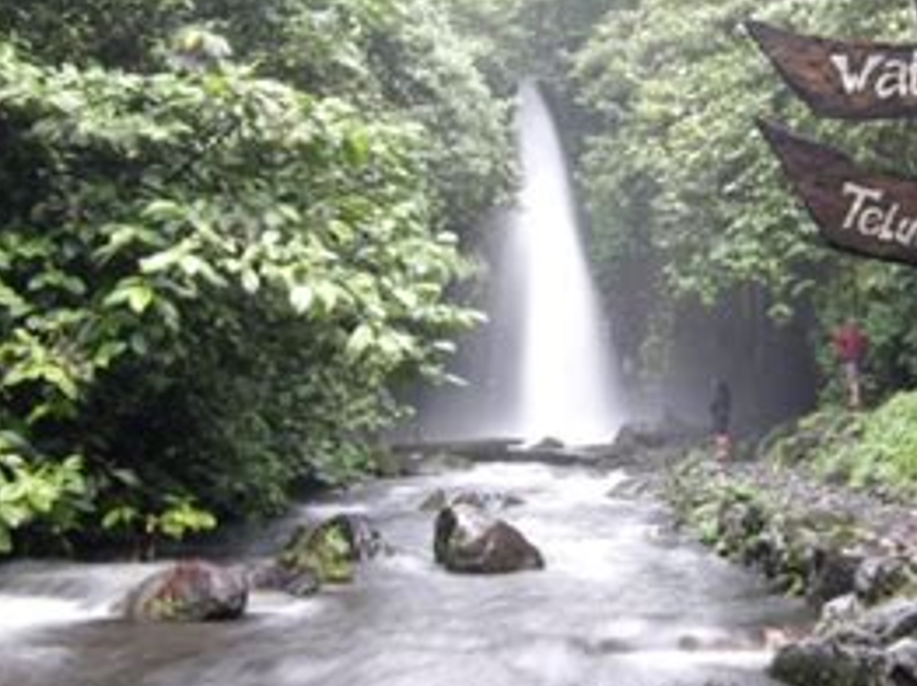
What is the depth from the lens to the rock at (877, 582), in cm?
593.8
